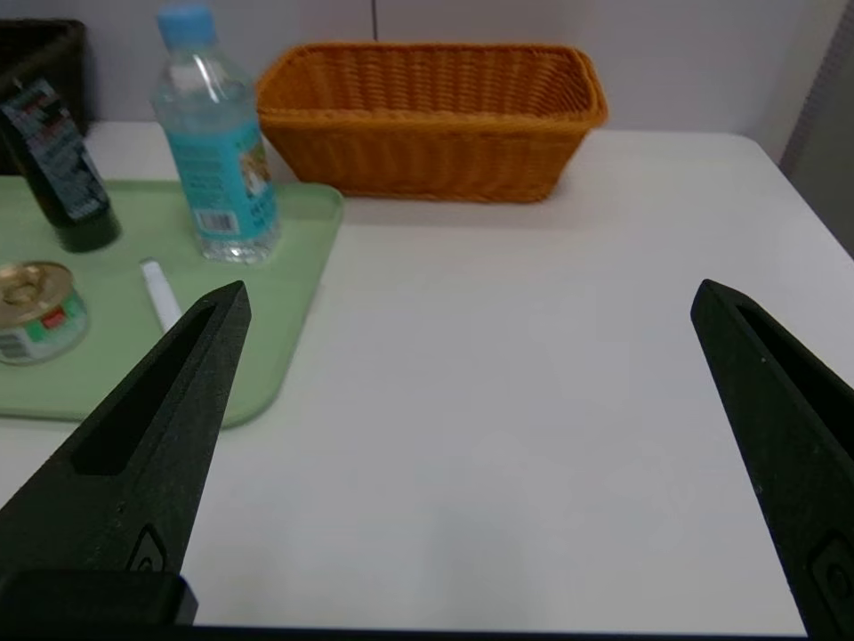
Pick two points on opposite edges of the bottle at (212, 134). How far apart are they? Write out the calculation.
Real size ≈ 5.8 cm
Edge pixels: (169, 143), (258, 125)
Size in the image = √((258 - 169)² + (143 - 125)²) = 91 px
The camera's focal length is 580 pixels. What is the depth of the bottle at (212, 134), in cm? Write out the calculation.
Depth = focal length × real size / size in the image = 580 × 5.8 / 91 = 37.0 cm
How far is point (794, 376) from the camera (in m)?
0.090
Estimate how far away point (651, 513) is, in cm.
28.0
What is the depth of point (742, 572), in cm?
25.7
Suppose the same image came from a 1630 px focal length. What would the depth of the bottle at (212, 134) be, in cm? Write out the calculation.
Depth = focal length × real size / size in the image = 1630 × 5.8 / 91 = 103.9 cm
